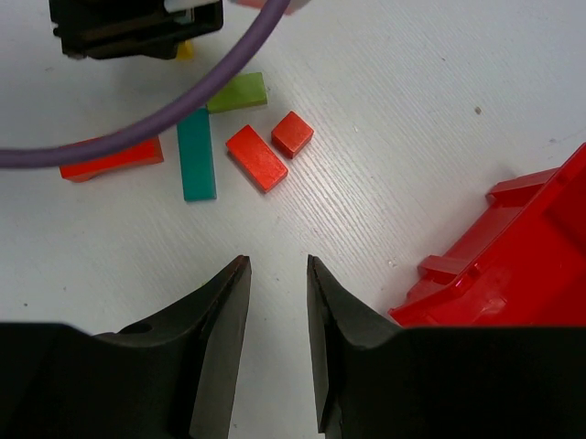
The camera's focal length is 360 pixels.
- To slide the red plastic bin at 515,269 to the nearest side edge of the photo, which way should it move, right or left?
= right
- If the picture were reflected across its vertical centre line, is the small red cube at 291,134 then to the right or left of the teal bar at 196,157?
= left
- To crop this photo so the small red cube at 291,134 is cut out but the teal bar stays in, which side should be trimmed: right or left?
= right
